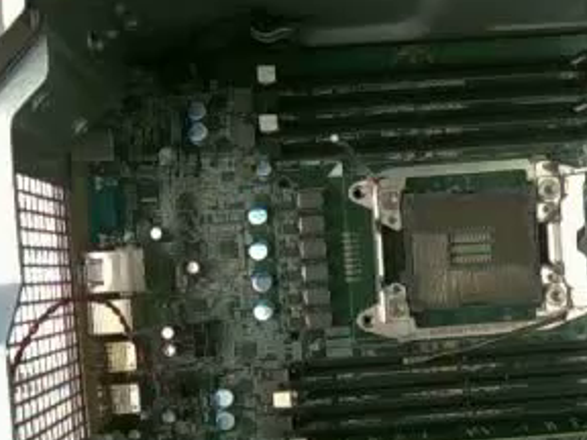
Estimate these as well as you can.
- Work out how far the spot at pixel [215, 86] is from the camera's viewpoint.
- Somewhere near 35.6 centimetres.
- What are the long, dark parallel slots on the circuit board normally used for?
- Holding memory modules
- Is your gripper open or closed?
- I can't tell, because no gripper fingers are clearly visible in the photo.
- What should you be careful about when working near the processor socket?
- Don't touch its delicate contacts
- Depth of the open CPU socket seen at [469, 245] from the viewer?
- Its depth is about 34.8 centimetres.
